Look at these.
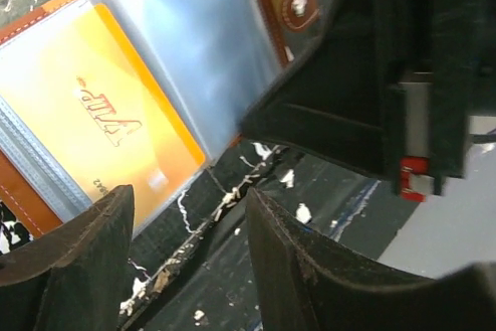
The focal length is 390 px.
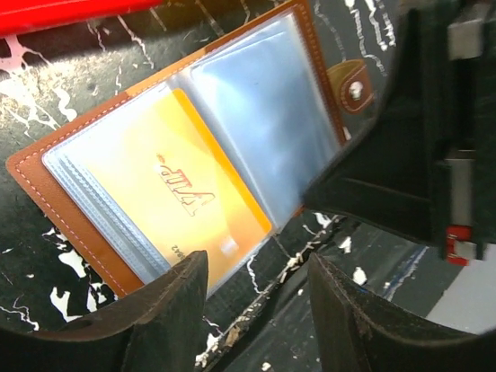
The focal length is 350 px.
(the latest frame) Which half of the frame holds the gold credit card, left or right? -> left
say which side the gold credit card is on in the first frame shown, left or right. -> left
